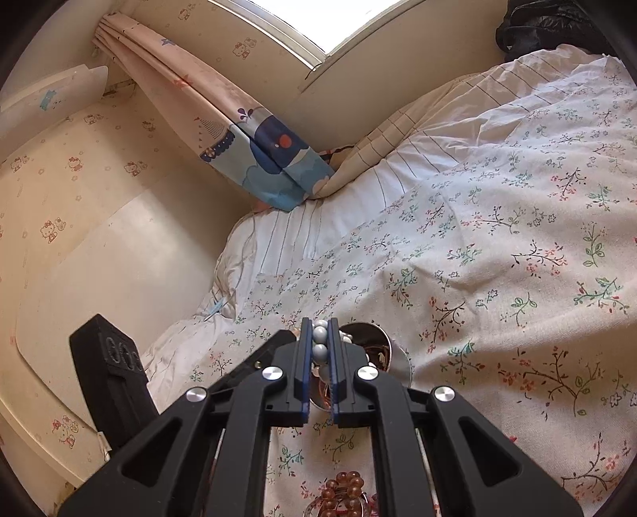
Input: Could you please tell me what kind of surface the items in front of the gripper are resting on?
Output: A bed with floral bedding
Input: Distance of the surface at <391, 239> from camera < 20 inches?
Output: yes
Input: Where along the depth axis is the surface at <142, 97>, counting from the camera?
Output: 36.2 inches
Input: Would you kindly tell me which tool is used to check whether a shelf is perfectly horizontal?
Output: A spirit level
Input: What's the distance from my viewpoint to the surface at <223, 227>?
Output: 44.7 inches
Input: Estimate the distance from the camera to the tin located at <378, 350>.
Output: 9.4 inches
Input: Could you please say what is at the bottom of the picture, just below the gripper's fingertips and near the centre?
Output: It is a bunch of shiny reddish-brown beads.
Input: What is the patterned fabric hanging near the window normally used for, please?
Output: Covering the window to block light
